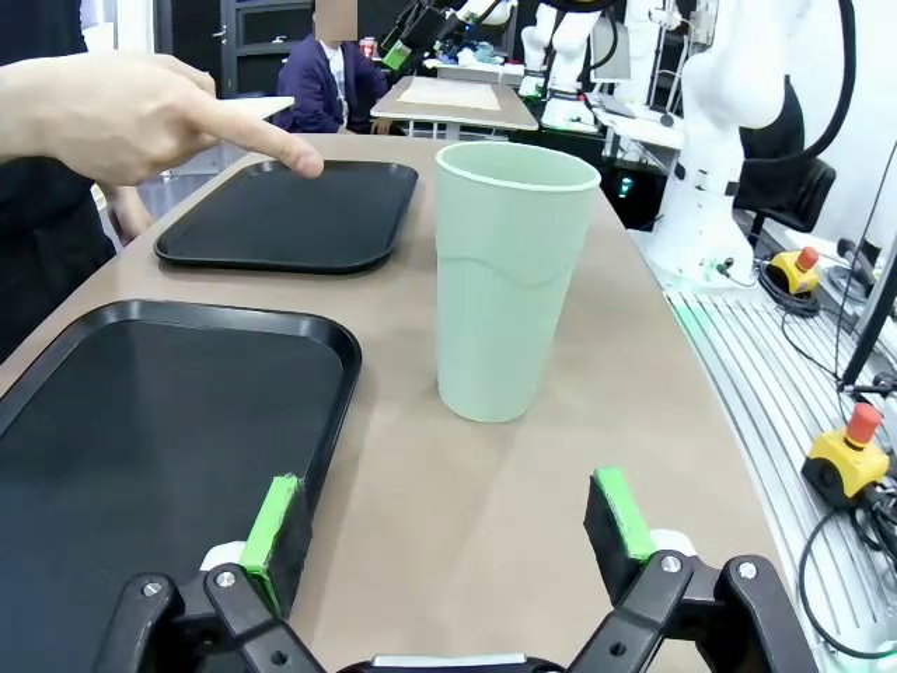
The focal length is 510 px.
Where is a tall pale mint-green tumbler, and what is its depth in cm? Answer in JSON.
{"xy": [515, 204], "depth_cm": 22.5}
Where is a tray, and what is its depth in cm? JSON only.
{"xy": [272, 220], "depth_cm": 54.7}
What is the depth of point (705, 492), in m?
0.281
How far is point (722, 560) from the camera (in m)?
0.241
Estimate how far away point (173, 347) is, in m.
0.350
